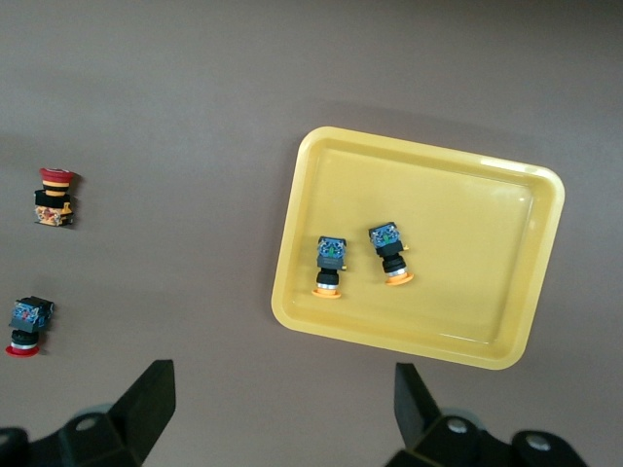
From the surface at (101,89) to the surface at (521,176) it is 557 mm.
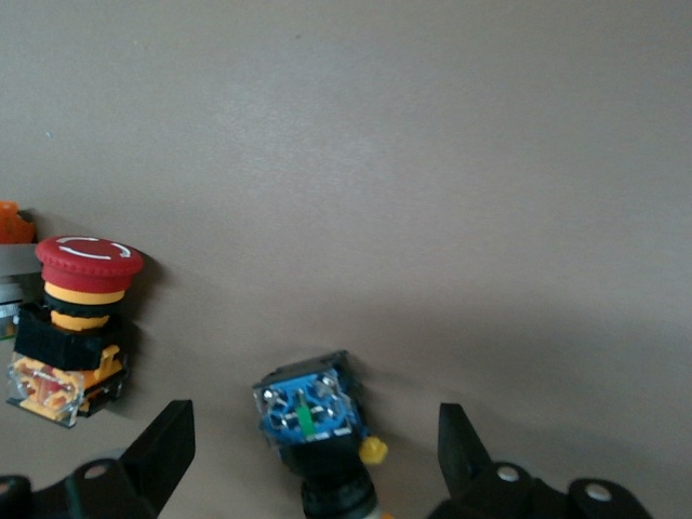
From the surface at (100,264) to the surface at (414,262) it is 121 mm.
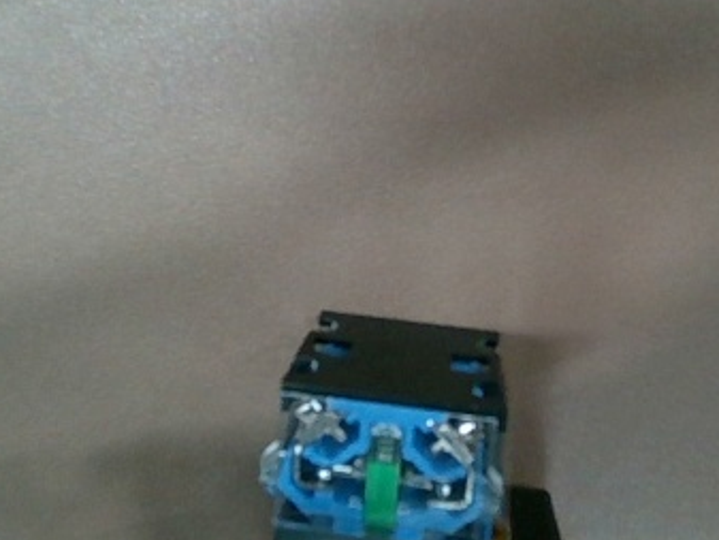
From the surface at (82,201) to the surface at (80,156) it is 8 mm.
